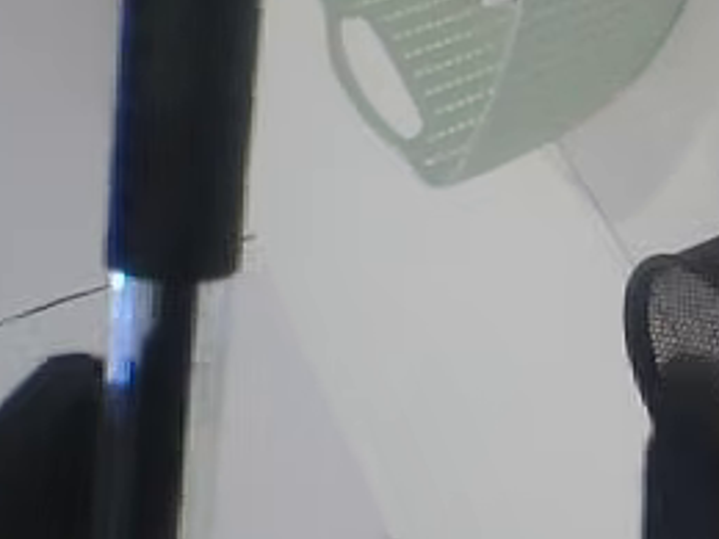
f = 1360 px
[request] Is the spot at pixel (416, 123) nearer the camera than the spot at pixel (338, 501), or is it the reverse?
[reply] spot at pixel (416, 123)
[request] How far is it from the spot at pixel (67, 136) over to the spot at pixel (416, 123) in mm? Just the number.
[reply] 735
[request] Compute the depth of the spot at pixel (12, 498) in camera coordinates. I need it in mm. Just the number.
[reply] 95
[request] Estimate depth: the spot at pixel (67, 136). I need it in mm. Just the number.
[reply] 1247
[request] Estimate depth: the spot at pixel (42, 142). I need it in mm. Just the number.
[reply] 1240
